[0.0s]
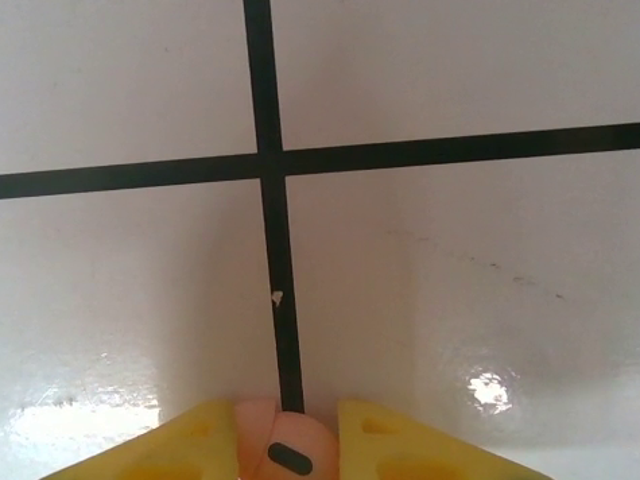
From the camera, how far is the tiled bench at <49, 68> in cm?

about 7.7 centimetres

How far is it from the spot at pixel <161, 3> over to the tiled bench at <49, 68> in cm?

about 2.0 centimetres

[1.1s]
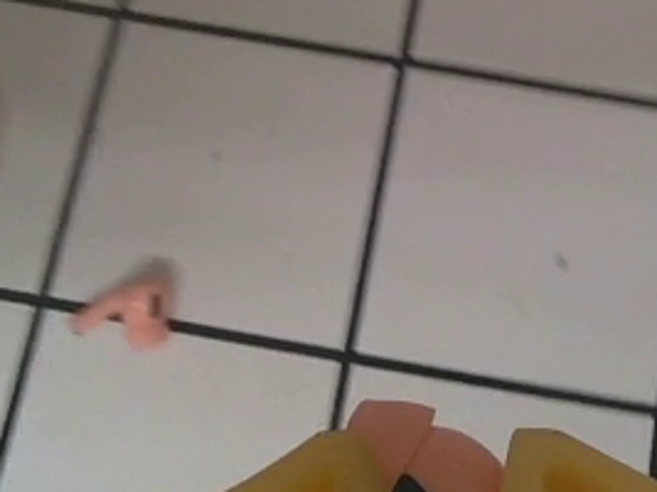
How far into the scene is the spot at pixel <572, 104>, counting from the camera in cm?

about 32.0 centimetres

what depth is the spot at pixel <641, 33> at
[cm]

about 32.2 centimetres

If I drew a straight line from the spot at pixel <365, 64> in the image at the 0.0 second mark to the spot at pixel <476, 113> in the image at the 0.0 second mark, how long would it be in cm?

about 1.8 centimetres

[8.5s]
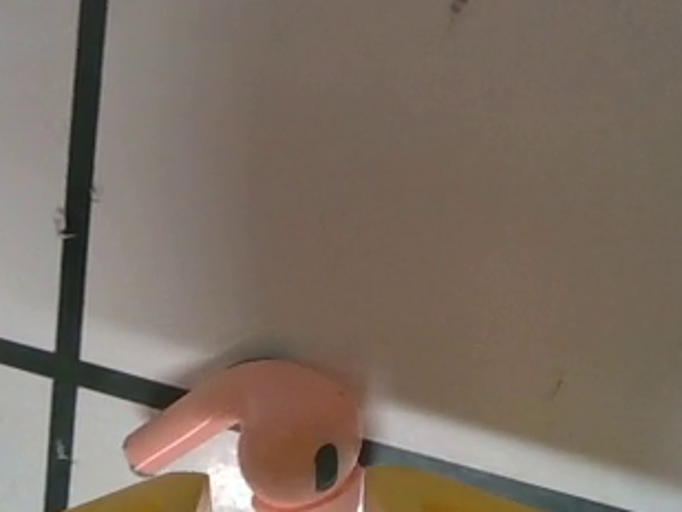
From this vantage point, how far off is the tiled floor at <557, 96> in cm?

about 9.5 centimetres

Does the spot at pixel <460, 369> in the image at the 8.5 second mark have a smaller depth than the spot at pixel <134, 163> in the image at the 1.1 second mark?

yep

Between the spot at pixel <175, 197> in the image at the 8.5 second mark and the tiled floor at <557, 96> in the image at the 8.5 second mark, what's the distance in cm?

about 4.7 centimetres

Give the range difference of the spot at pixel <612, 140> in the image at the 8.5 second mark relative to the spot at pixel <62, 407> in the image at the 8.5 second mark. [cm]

about -2.6 centimetres

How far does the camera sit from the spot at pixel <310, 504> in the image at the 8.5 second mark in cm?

about 10.5 centimetres

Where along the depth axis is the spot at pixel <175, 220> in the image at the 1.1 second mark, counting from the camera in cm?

about 32.5 centimetres

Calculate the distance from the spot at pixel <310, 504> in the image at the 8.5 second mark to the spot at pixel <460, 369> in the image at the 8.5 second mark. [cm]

about 2.4 centimetres

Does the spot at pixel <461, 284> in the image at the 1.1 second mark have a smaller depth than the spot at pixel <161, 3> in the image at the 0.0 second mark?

nope

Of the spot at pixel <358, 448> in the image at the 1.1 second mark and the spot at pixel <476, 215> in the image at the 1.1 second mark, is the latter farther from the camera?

yep

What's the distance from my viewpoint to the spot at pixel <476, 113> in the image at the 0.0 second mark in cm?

about 8.2 centimetres

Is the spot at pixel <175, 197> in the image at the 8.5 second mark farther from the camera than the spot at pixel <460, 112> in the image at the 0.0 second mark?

yep

